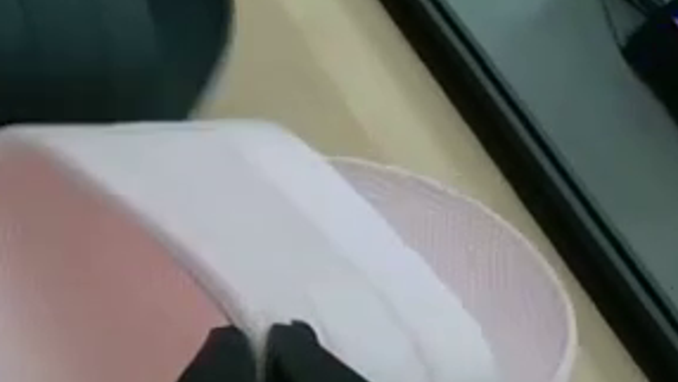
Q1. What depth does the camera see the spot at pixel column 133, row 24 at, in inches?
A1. 7.5 inches

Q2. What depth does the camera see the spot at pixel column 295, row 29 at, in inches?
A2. 14.8 inches

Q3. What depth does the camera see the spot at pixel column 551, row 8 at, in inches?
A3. 93.4 inches

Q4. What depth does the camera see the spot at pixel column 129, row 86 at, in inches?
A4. 7.3 inches

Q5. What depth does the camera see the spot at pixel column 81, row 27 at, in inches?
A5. 6.9 inches

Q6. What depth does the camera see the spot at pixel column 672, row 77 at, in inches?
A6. 93.3 inches

